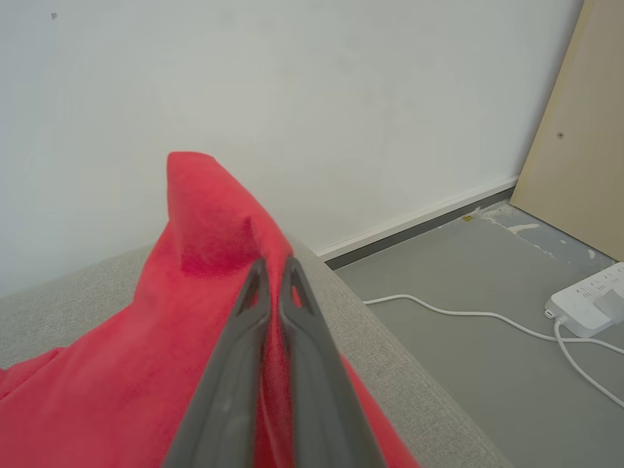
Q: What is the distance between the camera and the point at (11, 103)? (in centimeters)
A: 30.0 cm.
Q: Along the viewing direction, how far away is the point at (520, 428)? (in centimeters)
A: 45.9 cm.
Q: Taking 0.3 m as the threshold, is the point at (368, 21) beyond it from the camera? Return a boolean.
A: True
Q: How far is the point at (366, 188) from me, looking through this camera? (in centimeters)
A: 65.1 cm.
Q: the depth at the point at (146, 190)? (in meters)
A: 0.434 m.
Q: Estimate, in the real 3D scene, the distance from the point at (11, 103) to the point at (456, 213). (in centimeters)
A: 86.2 cm.
